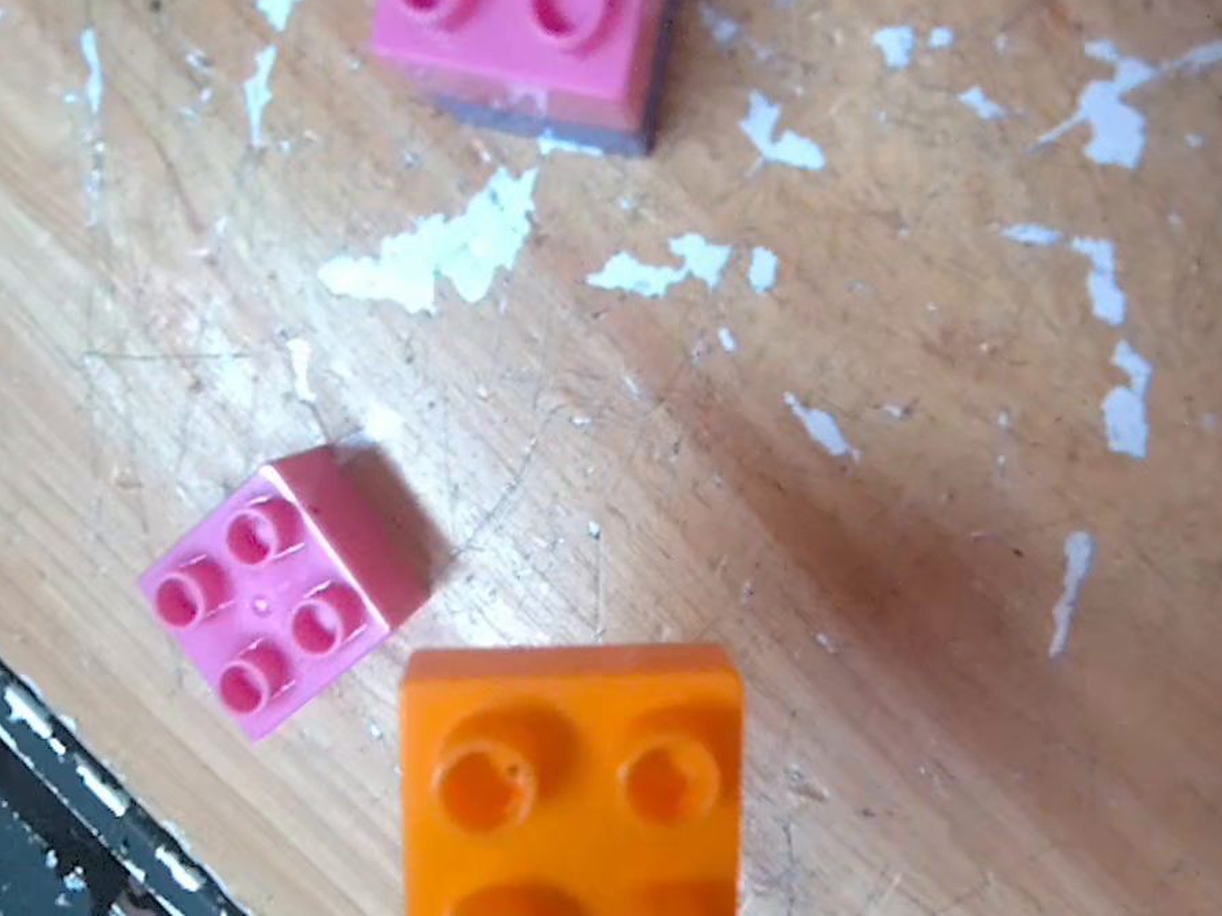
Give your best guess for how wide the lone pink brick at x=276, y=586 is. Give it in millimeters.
About 36 millimeters.
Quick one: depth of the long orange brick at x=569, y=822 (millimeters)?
About 83 millimeters.
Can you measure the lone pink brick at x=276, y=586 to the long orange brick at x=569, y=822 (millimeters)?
About 77 millimeters.
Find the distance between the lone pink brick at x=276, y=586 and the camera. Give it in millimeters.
About 143 millimeters.
